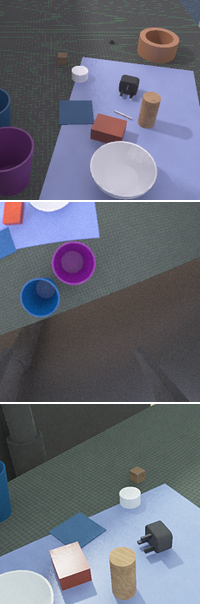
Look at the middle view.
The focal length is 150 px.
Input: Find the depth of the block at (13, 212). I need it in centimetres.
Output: Approx. 27.3 centimetres.
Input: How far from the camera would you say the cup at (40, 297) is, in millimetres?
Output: Approx. 367 millimetres.
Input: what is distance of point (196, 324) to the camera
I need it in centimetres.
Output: Approx. 42.1 centimetres.
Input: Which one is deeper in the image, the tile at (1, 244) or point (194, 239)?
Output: Point (194, 239).
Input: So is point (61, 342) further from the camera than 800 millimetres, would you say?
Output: No.
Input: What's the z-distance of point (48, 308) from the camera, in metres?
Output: Approx. 0.320 metres.
